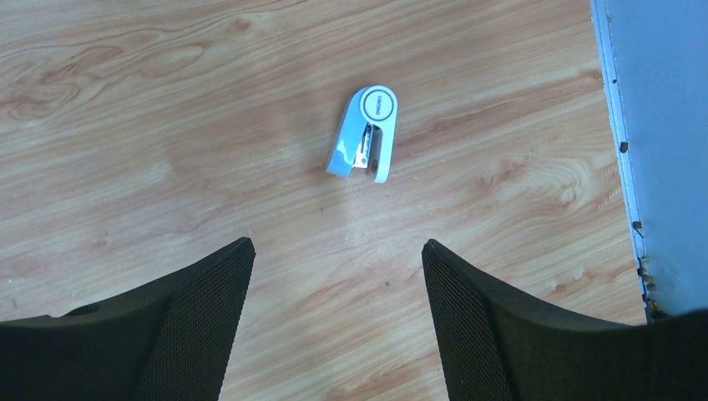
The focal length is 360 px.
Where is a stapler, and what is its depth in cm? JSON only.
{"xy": [362, 149], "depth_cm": 25.0}
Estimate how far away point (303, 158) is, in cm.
26.6
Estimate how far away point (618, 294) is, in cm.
33.3
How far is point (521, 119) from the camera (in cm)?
28.9
